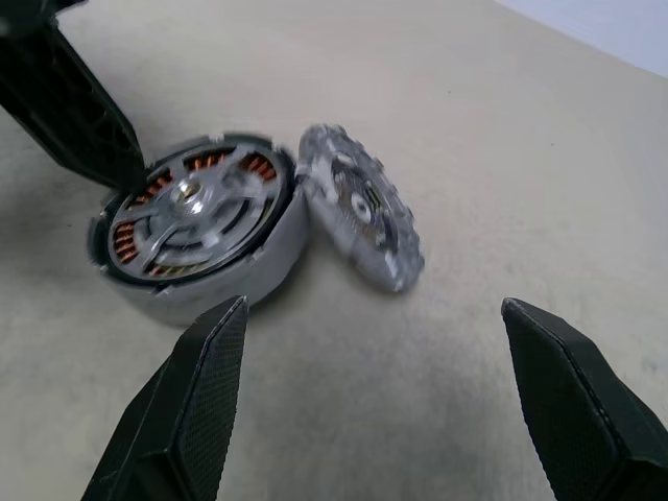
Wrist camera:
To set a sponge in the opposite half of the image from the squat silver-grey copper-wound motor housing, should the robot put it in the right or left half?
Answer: right
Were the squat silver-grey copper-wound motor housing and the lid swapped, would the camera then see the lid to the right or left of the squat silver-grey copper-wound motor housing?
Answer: left
